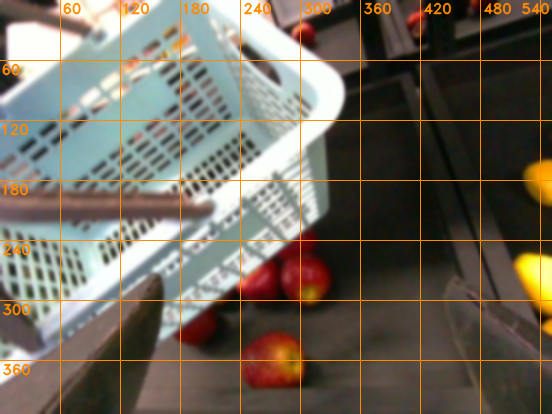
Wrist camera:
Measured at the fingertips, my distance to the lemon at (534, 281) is 0.440 m.
